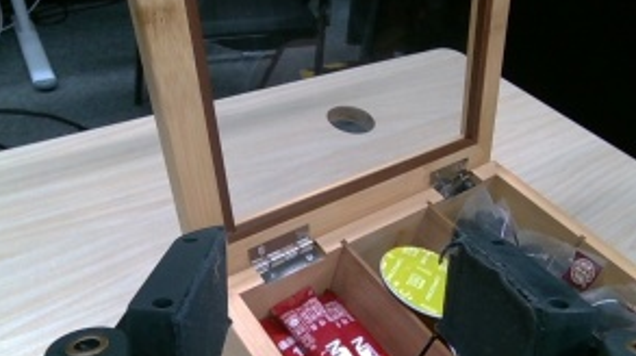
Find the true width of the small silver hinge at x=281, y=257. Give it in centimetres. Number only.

2.0

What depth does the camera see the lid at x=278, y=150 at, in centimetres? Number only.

23.7

